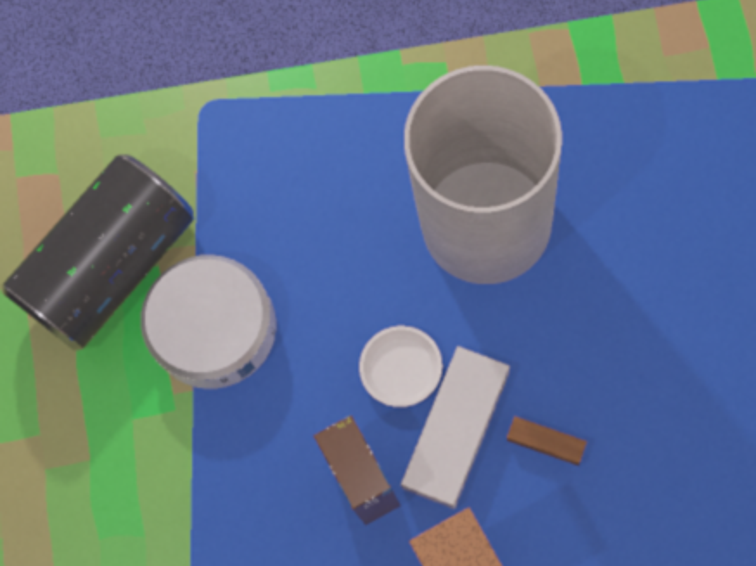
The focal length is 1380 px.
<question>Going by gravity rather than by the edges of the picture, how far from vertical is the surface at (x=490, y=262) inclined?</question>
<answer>1 degree</answer>
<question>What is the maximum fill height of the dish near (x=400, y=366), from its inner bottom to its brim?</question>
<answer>0.8 centimeters</answer>
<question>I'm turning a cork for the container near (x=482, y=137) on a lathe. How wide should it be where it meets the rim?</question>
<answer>8.7 centimeters</answer>
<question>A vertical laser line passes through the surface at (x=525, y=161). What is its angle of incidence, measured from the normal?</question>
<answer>89 degrees</answer>
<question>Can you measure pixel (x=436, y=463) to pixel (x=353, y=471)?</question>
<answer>7.9 centimeters</answer>
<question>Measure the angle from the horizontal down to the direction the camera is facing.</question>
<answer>72 degrees</answer>
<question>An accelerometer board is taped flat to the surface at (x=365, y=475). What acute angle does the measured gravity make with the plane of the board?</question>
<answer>90 degrees</answer>
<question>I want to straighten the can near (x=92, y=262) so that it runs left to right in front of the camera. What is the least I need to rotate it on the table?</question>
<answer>51 degrees</answer>
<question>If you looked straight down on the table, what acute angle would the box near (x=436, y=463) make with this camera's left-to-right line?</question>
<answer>67 degrees</answer>
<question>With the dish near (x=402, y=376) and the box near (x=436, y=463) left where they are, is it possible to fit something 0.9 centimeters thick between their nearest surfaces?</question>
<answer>Nope</answer>
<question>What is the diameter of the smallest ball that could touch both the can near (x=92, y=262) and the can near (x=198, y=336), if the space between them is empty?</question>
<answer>0.9 centimeters</answer>
